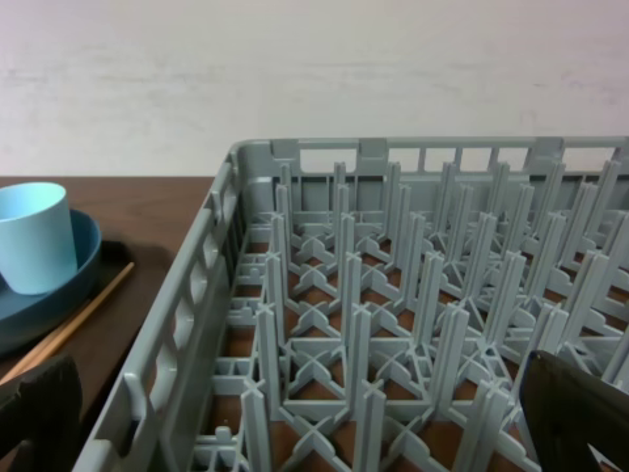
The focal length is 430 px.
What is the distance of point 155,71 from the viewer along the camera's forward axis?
547 millimetres

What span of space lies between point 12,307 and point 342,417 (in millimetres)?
299

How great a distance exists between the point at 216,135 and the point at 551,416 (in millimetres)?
566

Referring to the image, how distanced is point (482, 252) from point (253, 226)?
0.235 meters

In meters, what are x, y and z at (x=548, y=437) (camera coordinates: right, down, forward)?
(0.045, 0.039, 0.082)

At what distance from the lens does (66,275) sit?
374 mm

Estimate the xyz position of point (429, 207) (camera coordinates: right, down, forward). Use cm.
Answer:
(12.6, -3.1, 47.0)

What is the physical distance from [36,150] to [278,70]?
14.79 inches

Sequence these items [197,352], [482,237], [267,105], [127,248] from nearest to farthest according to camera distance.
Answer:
1. [197,352]
2. [482,237]
3. [127,248]
4. [267,105]

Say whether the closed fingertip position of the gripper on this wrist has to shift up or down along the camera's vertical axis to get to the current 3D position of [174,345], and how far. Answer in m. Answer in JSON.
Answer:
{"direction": "down", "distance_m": 0.025}

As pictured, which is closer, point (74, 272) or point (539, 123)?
point (74, 272)

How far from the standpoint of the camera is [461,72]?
538 mm

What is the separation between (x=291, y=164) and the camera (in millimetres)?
445

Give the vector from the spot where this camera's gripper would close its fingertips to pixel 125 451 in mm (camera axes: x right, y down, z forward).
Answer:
(-76, 54, 77)

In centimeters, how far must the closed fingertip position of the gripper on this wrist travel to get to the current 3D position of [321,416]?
19.2

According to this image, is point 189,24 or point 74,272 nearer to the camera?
point 74,272

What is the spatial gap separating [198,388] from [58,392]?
0.196 m

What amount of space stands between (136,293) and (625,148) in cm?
50.6

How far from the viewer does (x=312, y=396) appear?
291 millimetres

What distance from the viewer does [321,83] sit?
549 mm

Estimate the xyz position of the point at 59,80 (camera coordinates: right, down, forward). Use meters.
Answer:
(-0.341, -0.208, 0.555)

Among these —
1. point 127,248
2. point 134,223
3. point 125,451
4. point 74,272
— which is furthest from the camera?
point 134,223

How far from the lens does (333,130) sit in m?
0.579

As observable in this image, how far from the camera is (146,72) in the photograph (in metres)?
0.548

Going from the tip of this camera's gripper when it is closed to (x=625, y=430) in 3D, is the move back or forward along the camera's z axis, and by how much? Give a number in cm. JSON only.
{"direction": "back", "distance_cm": 2.9}

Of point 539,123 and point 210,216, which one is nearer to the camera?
point 210,216

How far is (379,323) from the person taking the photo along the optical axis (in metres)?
0.348
